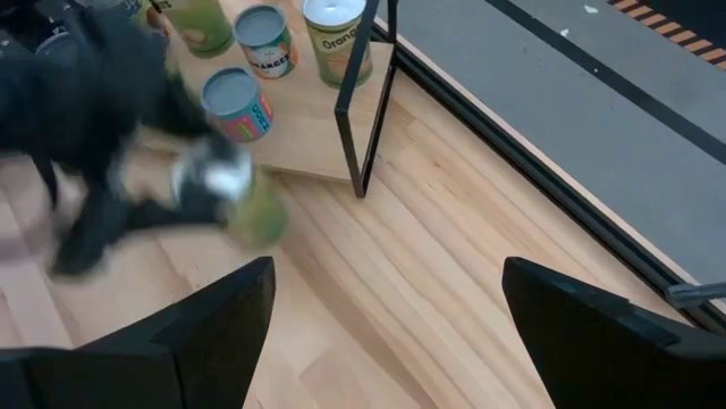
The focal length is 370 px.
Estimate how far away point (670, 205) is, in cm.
126.6
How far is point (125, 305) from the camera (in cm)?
43.2
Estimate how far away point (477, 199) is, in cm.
44.0
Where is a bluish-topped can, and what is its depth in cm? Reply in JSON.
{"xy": [235, 103], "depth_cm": 39.8}
